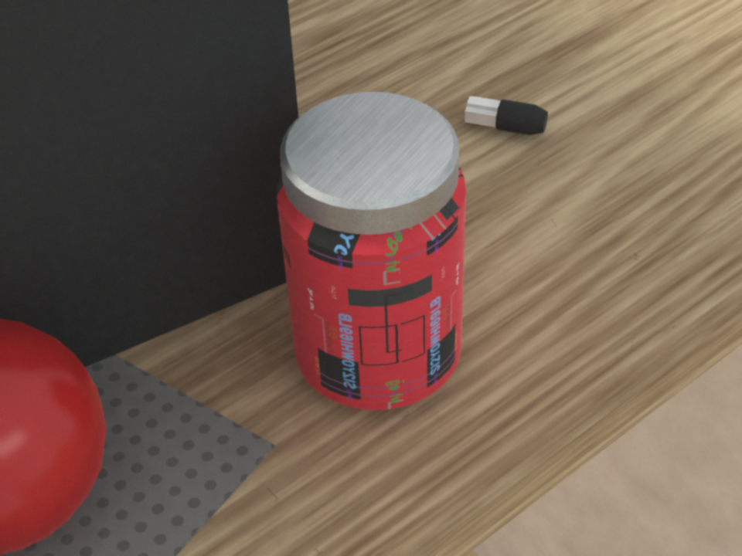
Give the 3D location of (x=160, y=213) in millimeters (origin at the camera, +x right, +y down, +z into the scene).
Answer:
(-78, -24, 475)

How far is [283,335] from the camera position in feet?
1.70

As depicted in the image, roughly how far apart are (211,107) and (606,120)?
224 mm

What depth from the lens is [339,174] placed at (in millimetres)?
421

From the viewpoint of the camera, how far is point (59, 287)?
47.3cm

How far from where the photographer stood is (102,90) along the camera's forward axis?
427 mm

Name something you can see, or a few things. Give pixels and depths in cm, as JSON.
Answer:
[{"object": "jar", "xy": [373, 248], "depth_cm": 42.3}]

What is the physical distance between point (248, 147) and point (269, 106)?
0.70 inches

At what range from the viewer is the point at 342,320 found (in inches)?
17.67

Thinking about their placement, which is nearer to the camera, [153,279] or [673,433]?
[153,279]

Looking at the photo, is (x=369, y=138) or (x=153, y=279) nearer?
(x=369, y=138)

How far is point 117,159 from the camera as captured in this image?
1.473 ft

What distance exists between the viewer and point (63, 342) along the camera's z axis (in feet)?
1.61

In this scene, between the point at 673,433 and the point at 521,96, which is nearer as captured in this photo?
the point at 521,96

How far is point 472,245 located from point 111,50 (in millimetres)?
192

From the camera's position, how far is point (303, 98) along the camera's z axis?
24.51 inches

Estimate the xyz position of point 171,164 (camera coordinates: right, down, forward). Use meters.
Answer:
(-0.072, -0.041, 0.463)
